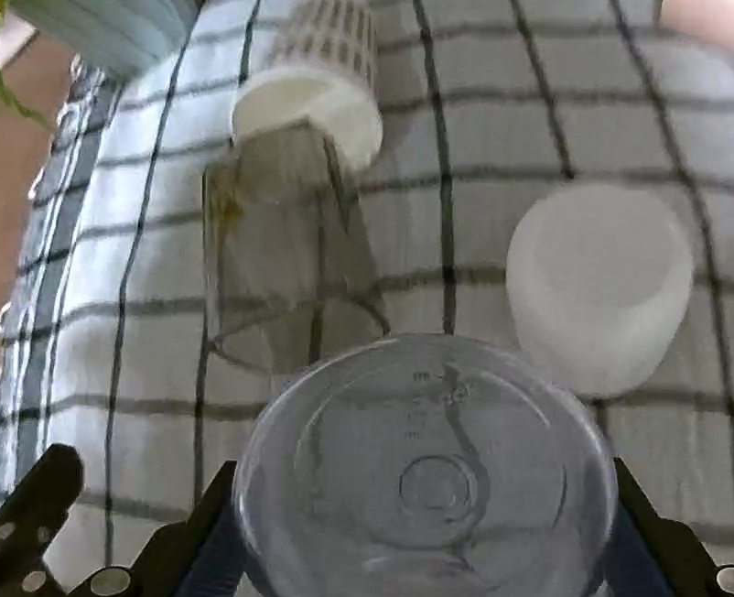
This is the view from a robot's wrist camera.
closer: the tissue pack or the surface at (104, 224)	No tissue pack visible.
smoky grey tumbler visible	Yes.
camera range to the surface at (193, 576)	7.9 centimetres.
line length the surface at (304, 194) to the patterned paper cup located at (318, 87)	5.0 centimetres.
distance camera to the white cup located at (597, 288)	15.8 centimetres.
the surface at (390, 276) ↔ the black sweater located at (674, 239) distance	No black sweater in this image.
